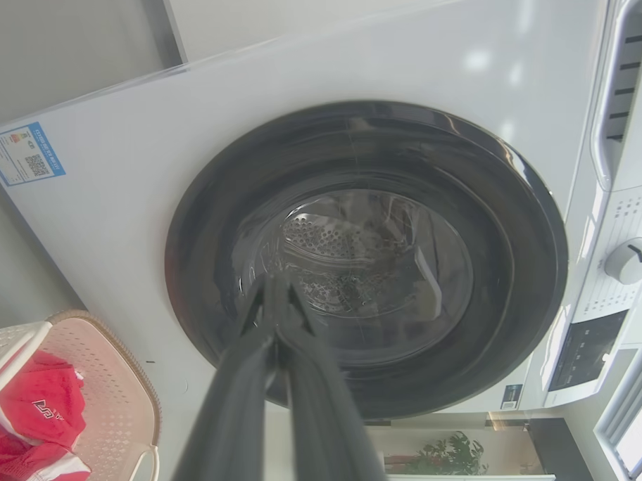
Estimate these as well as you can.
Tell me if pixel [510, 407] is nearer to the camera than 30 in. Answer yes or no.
yes
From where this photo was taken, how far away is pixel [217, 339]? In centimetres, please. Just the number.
47.9
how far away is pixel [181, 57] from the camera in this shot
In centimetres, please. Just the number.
94.4
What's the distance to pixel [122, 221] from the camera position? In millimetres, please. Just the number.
438
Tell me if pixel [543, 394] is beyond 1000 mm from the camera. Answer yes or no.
no
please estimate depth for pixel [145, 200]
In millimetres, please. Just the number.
419
